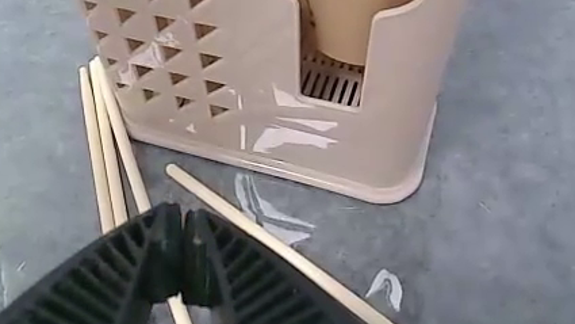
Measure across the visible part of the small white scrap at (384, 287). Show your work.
True size: about 1.2 cm
Endpoints: (372, 281), (402, 296)
Size in the image = sqrt((402 - 372)^2 + (296 - 281)^2) = 34 px
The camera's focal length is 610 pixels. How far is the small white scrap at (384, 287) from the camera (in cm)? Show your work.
Distance = focal length * true size / size in the image = 610 * 1.2 / 34 = 21.5 cm
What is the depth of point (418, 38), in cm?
17.9
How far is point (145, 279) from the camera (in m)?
0.109
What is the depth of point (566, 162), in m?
0.258
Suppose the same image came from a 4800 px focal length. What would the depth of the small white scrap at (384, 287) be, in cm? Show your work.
Distance = focal length * true size / size in the image = 4800 * 1.2 / 34 = 169.4 cm
